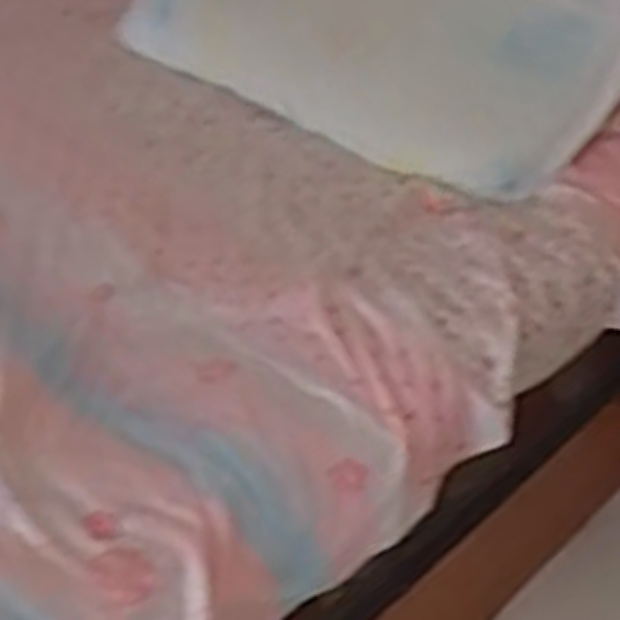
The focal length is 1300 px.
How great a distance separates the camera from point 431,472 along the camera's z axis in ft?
4.35

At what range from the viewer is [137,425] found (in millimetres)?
1311

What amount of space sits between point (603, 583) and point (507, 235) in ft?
1.72

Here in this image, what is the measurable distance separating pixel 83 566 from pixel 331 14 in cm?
80.9

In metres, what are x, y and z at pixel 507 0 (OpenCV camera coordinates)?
(0.240, -0.375, 1.582)

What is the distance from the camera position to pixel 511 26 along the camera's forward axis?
159.3 cm

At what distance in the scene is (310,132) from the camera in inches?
67.58

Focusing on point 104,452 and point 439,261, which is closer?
point 104,452

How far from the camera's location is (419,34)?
163.9 centimetres

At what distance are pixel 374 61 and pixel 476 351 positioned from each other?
18.84 inches

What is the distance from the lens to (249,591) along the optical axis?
1229 millimetres

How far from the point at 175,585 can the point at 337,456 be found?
21.5cm

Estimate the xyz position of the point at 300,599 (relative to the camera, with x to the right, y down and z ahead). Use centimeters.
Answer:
(-1.0, 28.6, 127.8)

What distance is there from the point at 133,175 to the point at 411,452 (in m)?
0.54

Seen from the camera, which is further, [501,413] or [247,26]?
[247,26]

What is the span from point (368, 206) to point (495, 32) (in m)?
0.28

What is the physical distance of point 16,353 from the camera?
1.39 m

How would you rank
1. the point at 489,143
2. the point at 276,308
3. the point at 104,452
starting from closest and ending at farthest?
the point at 104,452 → the point at 276,308 → the point at 489,143

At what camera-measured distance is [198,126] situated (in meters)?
1.69

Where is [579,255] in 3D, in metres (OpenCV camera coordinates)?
(0.306, -0.062, 1.463)

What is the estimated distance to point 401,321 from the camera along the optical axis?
139.6cm

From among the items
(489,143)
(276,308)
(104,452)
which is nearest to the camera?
(104,452)
